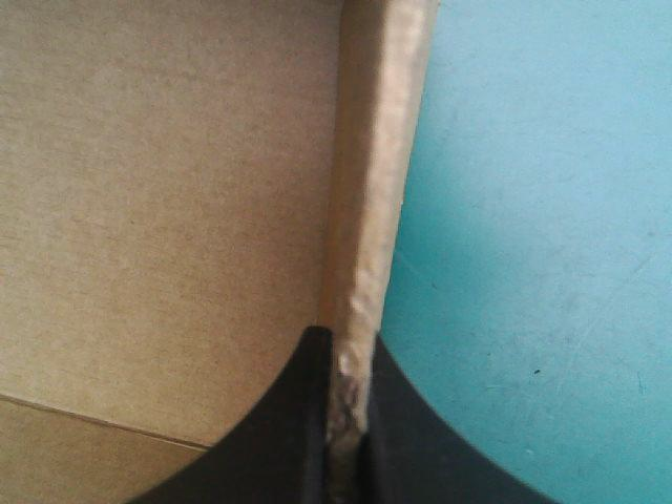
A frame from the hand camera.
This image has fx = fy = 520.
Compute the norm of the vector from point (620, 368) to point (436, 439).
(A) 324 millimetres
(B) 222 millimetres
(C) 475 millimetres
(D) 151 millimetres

(D) 151 millimetres

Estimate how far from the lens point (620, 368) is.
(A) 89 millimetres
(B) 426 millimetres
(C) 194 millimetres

(C) 194 millimetres

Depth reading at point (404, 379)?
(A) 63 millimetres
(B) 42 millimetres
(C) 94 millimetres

(C) 94 millimetres

